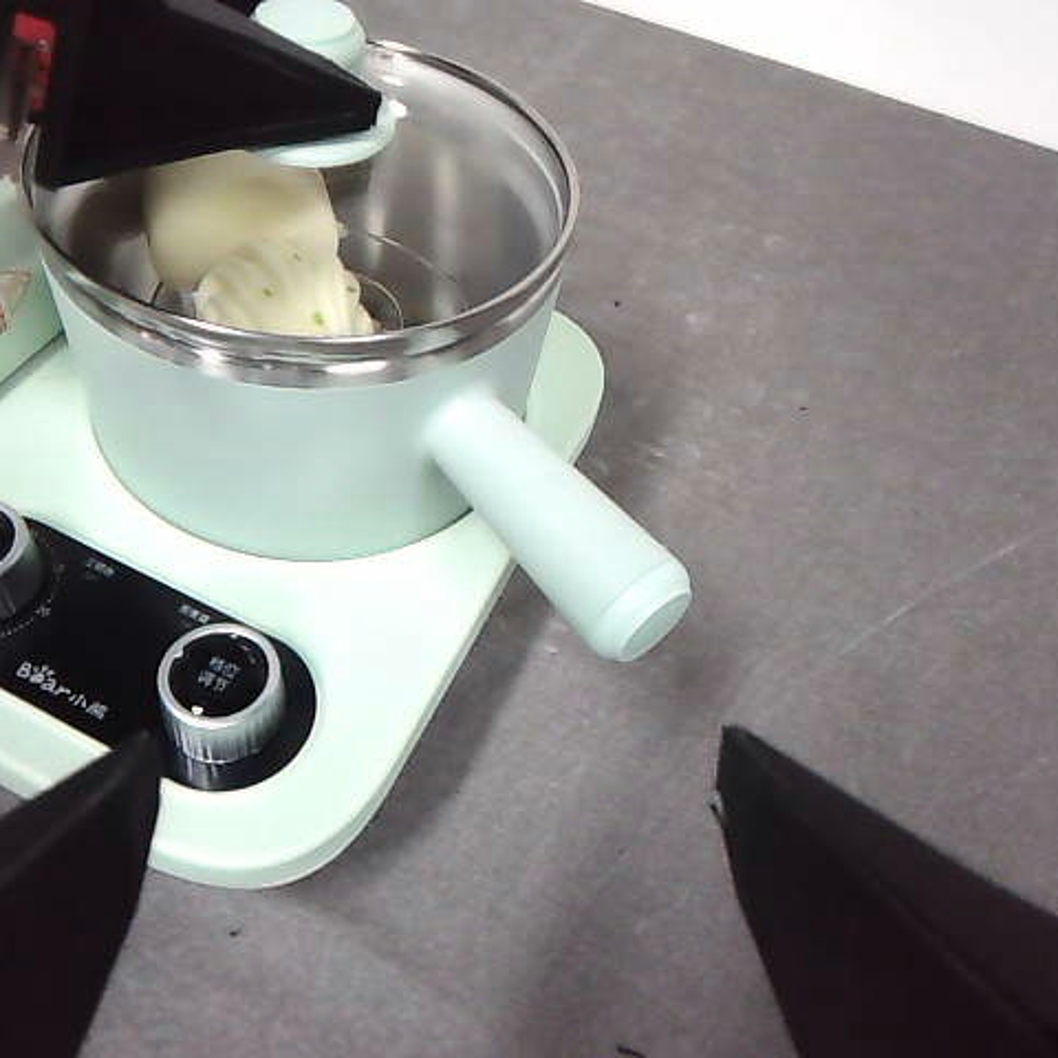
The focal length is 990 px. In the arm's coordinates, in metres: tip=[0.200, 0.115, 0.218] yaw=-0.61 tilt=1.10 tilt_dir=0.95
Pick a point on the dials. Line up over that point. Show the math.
Dials: at (225, 695)
Going straight down, the gripper lands: below the image
Offset right in the image ≈ -0.053 m
Offset up in the image ≈ 0.083 m
Image right, in the arm's axes = (cos(yaw), sin(yaw)) = (cos(-0.61), sin(-0.61)) = (0.820, -0.573)
Image up, in the arm's axes = (-sin(yaw), cos(yaw)) = (0.573, 0.820)
Move = offset right · image right + offset up · image up = -0.053 · (0.820, -0.573) + 0.083 · (0.573, 0.820) = (0.004, 0.098) m
Goal = tip + move = (0.200, 0.115) + (0.004, 0.098) = (0.204, 0.213) m
Distance to move = √(0.004² + 0.098²) = 0.098 m
Lined up already (within 0.02 m)? 0.098 ≥ 0.02, so no
